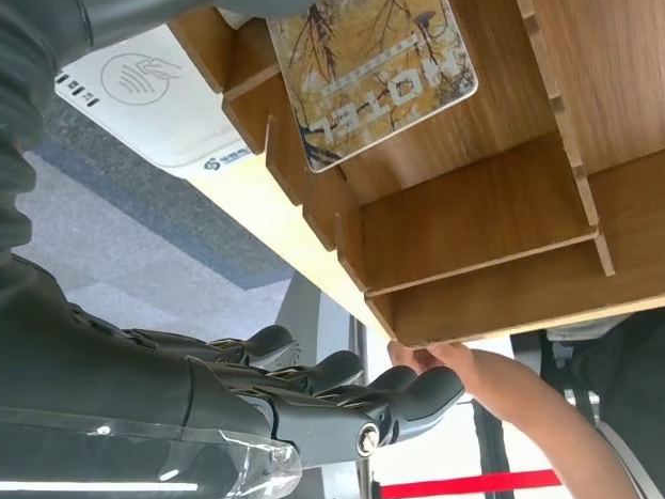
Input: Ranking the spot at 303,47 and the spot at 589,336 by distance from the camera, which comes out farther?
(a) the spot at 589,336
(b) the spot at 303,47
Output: a
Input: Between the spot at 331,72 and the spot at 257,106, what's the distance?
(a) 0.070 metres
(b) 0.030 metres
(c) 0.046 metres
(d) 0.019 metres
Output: c
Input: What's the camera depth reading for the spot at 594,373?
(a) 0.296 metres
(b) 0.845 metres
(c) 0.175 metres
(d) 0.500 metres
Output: b
